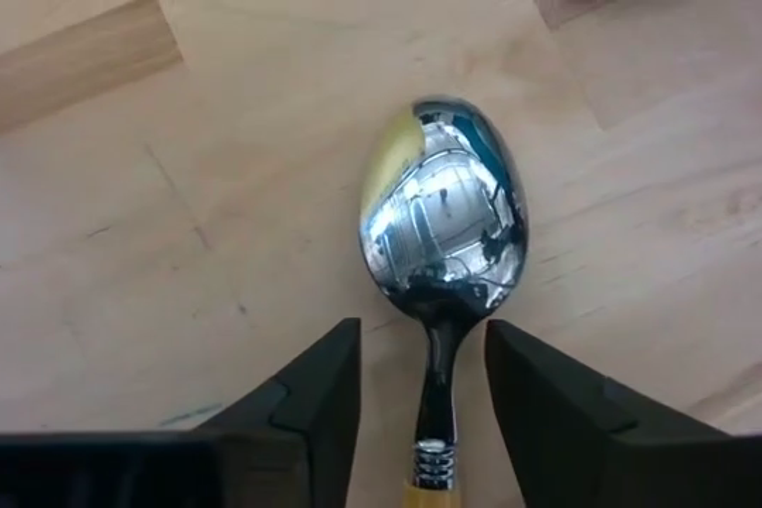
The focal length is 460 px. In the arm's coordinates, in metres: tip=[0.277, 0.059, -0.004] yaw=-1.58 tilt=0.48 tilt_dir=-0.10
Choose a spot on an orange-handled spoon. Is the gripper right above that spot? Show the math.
Orange-handled spoon: at (443, 212)
Spot straight below the gripper: (425, 337)
Gap right in the picture ≈ 0.003 m
Gap up in the picture ≈ 0.028 m
Picture right, in the arm's axes = (cos(yaw), sin(yaw)) = (cos(-1.58), sin(-1.58)) = (-0.009, -1.000)
Picture up, in the arm's axes = (-sin(yaw), cos(yaw)) = (1.000, -0.009)
Move = gap right * picture right + gap up * picture up = 0.003 * (-0.009, -1.000) + 0.028 * (1.000, -0.009) = (0.028, -0.003) m
New position = tip + move = (0.277, 0.059) + (0.028, -0.003) = (0.305, 0.056) m
Length of the move = sqrt(0.028^2 + (-0.003)^2) = 0.028 m
Lined up (within 0.02 m)? 0.028 >= 0.02, so no
